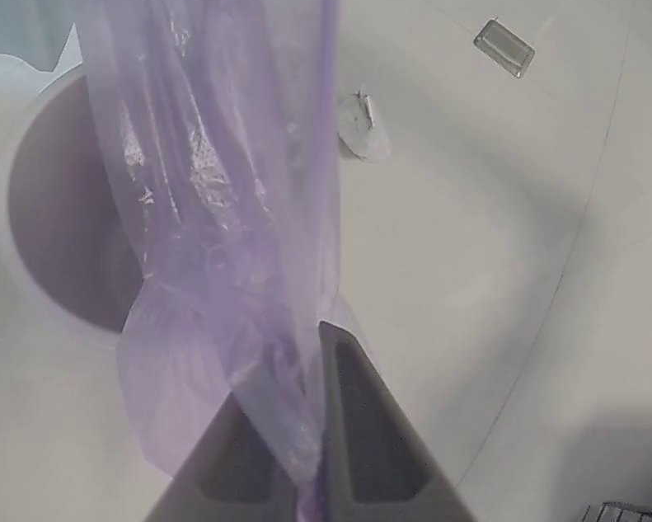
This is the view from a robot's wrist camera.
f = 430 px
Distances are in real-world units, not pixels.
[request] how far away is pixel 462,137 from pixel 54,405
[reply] 65.2 centimeters
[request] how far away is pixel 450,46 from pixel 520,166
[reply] 26.1 centimeters
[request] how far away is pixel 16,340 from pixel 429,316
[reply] 47.8 centimeters
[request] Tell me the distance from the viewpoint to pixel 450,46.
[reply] 70.6 centimeters
